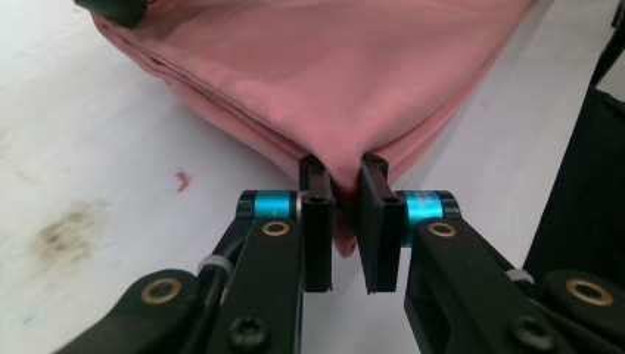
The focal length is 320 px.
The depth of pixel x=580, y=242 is 25.2 cm.
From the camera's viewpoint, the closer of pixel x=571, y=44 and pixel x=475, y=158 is pixel x=475, y=158.
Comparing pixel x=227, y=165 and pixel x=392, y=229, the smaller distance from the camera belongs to pixel x=392, y=229.
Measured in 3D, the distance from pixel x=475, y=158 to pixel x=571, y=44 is 12.4 cm.
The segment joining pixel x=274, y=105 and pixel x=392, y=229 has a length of 5.3 cm.
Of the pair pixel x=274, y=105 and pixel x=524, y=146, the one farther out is pixel x=524, y=146.
